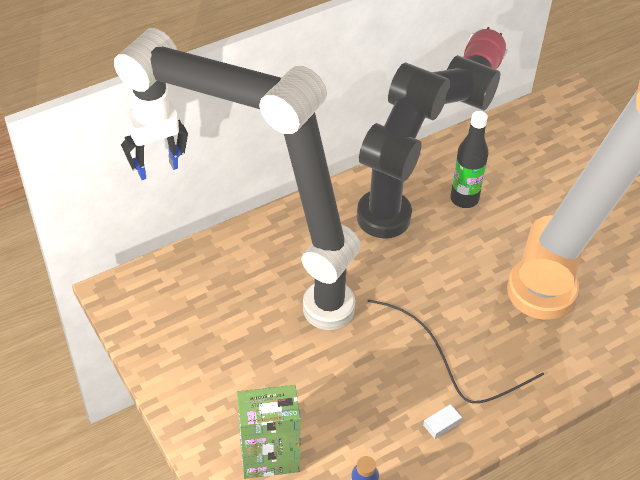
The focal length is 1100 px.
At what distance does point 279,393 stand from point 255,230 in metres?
0.52

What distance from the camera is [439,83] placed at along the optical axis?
204.6 centimetres

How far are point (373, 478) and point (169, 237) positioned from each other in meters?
0.85

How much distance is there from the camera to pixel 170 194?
7.536 ft

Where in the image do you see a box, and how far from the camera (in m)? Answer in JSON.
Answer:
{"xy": [269, 431], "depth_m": 1.745}

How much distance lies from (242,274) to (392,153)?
37.6cm

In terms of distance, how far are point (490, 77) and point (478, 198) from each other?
255 millimetres

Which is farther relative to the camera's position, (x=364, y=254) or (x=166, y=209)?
(x=166, y=209)

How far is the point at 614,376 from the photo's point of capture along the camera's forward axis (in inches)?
78.77

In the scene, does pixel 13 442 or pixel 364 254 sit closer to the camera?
pixel 364 254

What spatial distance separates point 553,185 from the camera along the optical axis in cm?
229.8

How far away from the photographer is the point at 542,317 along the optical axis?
2070 mm

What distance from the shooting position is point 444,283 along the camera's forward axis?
2.13 metres

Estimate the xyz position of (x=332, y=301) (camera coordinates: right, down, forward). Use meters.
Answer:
(0.023, 0.113, 2.014)

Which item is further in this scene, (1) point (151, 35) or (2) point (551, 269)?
(2) point (551, 269)

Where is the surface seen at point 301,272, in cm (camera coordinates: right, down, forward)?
(-3.6, 6.3, 213.8)

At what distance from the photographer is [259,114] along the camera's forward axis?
2269mm

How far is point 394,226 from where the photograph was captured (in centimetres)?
217.3

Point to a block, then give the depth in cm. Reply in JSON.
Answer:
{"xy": [442, 421], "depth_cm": 191.1}
